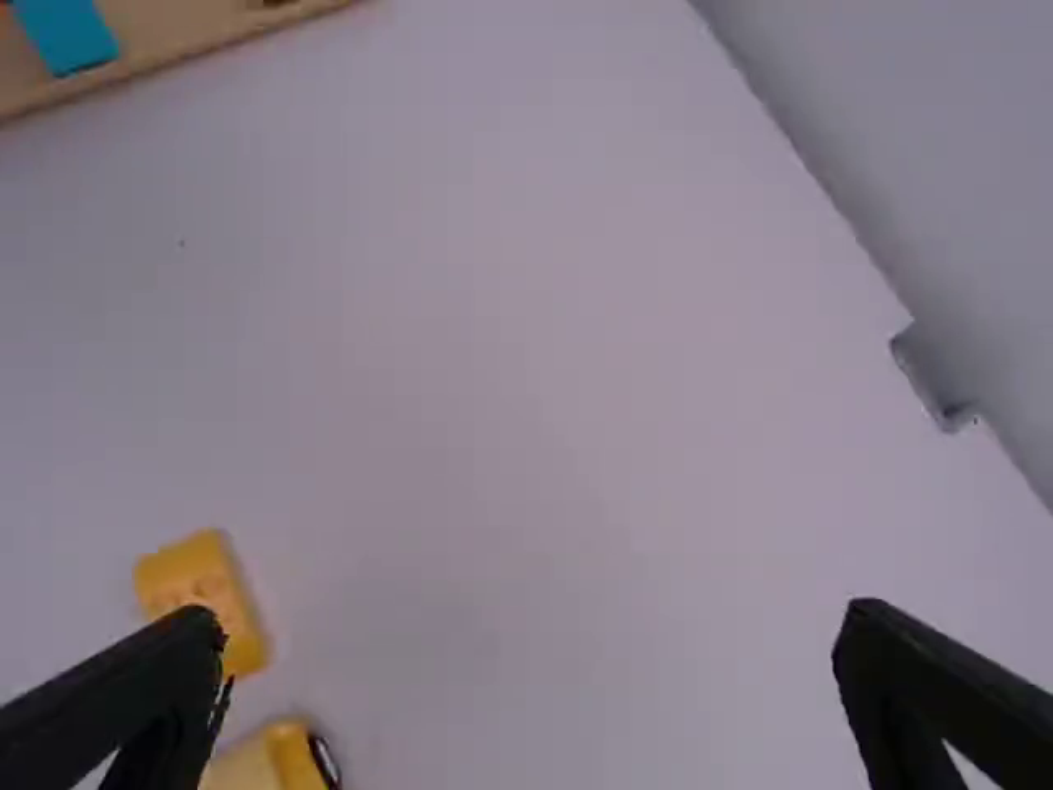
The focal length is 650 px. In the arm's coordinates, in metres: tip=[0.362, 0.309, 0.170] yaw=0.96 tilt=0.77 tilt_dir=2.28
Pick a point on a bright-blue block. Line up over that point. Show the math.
Bright-blue block: pixel (71, 37)
Going straight down, the gripper lands at: (425, 611)
Error right in the image ~ -0.173 m
Error up in the image ~ 0.252 m
Image right, in the arm's axes = (cos(yaw), sin(yaw)) = (cos(0.96), sin(0.96)) = (0.574, 0.819)
Image up, in the arm's axes = (-sin(yaw), cos(yaw)) = (-0.819, 0.574)
Move = error right * image right + error up * image up = -0.173 * (0.574, 0.819) + 0.252 * (-0.819, 0.574) = (-0.306, 0.003) m
New position = tip + move = (0.362, 0.309) + (-0.306, 0.003) = (0.056, 0.312) m
Distance to move = sqrt((-0.306)**2 + 0.003**2) = 0.306 m
Lined up already (within 0.02 m)? 0.306 >= 0.02, so no
